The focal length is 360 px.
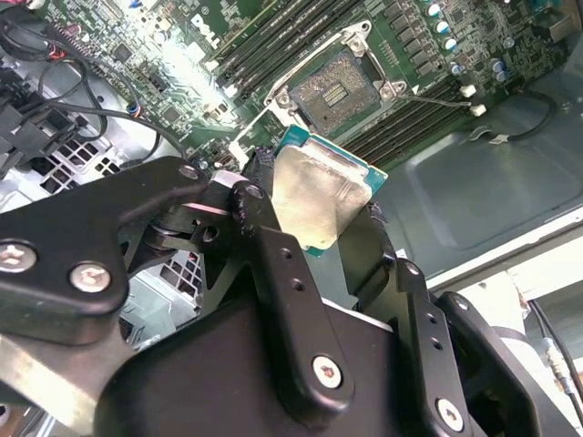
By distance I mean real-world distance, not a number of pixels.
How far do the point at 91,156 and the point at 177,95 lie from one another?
0.334 ft

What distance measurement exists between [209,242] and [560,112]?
0.887 feet

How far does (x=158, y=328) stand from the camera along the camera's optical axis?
35.1 cm

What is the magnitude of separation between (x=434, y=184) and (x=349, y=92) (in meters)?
0.103

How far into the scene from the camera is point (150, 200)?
86 millimetres

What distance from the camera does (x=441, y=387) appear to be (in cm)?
7.3

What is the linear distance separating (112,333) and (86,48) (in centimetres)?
29.8

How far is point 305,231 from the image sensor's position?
15.1 centimetres

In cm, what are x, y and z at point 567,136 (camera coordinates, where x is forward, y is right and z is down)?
(23.7, 18.5, -5.4)

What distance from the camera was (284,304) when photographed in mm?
72

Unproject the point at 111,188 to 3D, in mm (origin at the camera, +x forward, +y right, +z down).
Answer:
(83, -41, -7)

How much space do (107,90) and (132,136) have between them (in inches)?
1.76

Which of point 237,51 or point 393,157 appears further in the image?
point 393,157

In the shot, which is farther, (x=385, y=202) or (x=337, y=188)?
(x=385, y=202)

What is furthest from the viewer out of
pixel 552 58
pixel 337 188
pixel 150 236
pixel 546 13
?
pixel 552 58

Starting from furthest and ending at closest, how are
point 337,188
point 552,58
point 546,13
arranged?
point 552,58
point 546,13
point 337,188

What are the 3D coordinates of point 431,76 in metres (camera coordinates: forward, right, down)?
(0.290, 0.114, -0.114)

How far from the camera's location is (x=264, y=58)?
0.927ft

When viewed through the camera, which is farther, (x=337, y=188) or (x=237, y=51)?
(x=237, y=51)

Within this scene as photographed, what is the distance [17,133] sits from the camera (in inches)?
9.66

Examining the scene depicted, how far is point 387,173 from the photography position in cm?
34.2

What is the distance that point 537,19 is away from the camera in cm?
26.3
